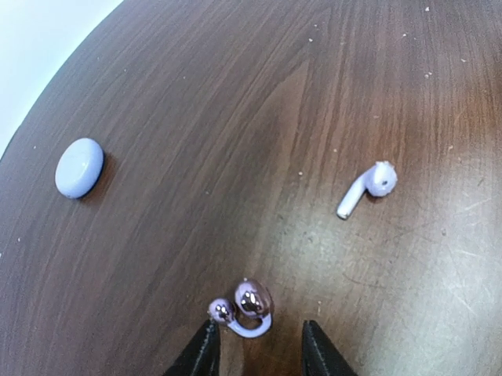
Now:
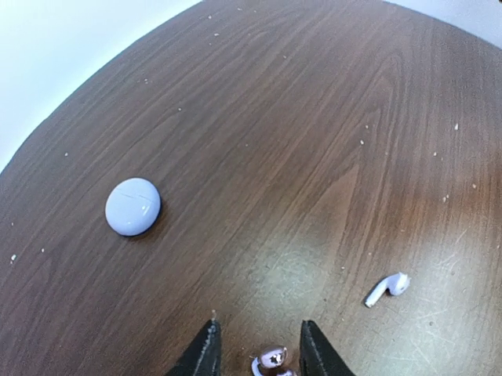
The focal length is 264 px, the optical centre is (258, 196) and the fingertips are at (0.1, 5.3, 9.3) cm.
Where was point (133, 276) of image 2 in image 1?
[84, 236]
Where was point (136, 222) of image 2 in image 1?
[81, 179]
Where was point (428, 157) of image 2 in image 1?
[396, 38]
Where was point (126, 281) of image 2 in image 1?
[79, 243]
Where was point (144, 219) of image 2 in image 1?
[88, 175]
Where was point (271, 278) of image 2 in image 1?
[212, 202]
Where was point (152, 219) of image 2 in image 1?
[96, 173]
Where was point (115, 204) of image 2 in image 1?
[62, 168]
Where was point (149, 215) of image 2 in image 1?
[91, 170]
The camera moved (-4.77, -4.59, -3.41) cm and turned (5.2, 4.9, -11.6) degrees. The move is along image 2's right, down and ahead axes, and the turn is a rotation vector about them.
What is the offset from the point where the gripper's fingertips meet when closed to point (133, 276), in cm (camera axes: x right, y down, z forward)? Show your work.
Same point in image 1: (84, 236)
Lens distortion: too large to triangulate
Depth ≈ 18.3 cm
Right of the camera ≈ -9.6 cm
Down from the camera ≈ 6.2 cm
From the fingertips = (right, down, depth) - fingertips = (-9.6, 6.2, 18.3) - (0.1, 5.3, 9.3) = (-9.7, 0.9, 9.0) cm
Would closing now pinch that exact spot? no
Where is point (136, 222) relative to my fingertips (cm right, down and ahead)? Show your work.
Same point in image 1: (81, 179)
Lens distortion: too large to triangulate
Depth ≈ 18.8 cm
Right of the camera ≈ -9.3 cm
Down from the camera ≈ 2.0 cm
From the fingertips = (right, down, depth) - fingertips = (-9.3, 2.0, 18.8) - (0.1, 5.3, 9.3) = (-9.4, -3.3, 9.5) cm
Would closing now pinch that exact spot? no
